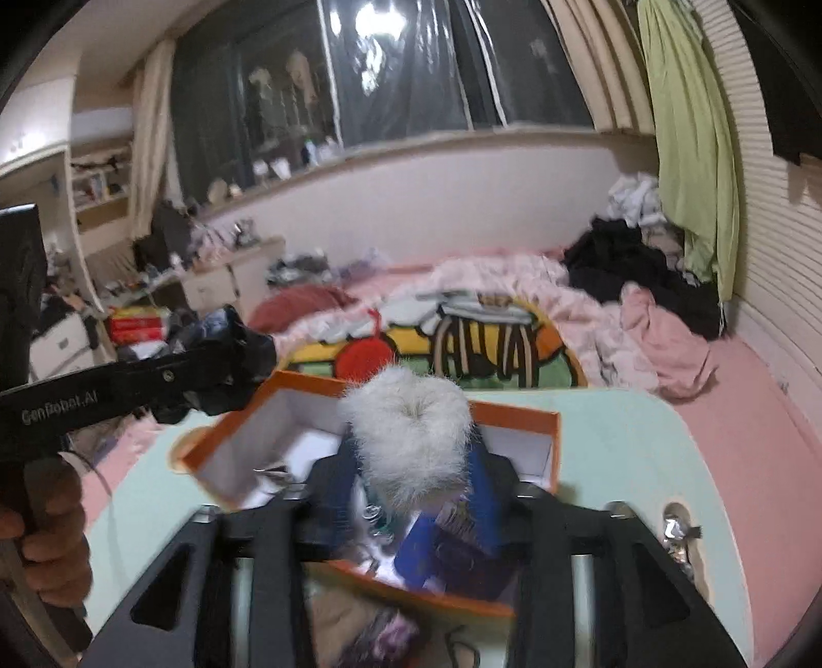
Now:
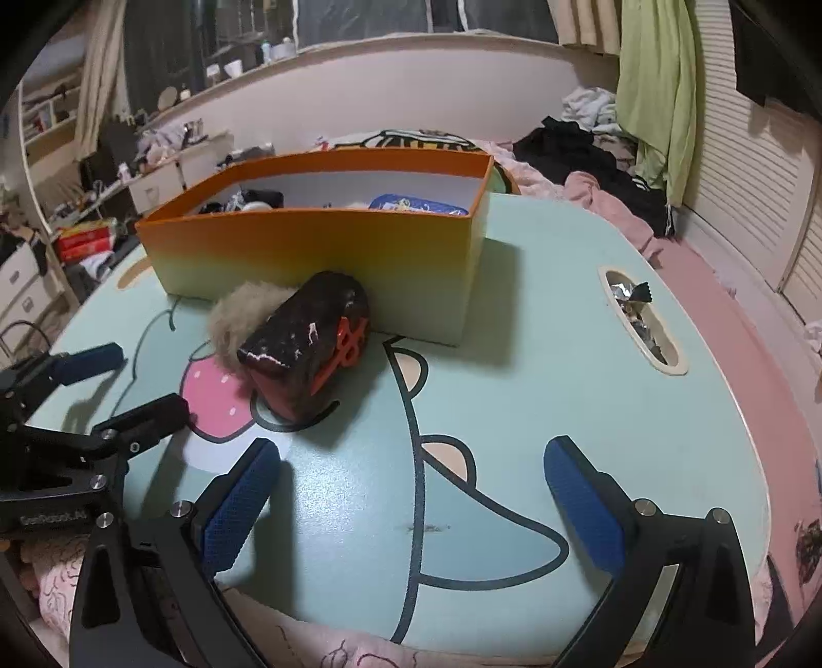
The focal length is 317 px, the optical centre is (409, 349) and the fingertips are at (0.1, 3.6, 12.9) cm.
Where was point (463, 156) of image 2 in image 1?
[537, 411]
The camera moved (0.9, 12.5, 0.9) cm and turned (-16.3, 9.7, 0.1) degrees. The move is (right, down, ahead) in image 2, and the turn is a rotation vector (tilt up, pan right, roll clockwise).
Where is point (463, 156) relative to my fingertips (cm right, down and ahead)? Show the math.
In image 1: (537, 411)
Lens distortion: too large to triangulate
Depth by eye ≈ 19.6 cm
Right of the camera ≈ 3.9 cm
Down from the camera ≈ -13.9 cm
From the fingertips = (right, down, depth) - fingertips = (3.9, -13.9, 19.6) - (0.1, 3.6, 12.9) = (3.8, -17.5, 6.7) cm
Between the fingers? no
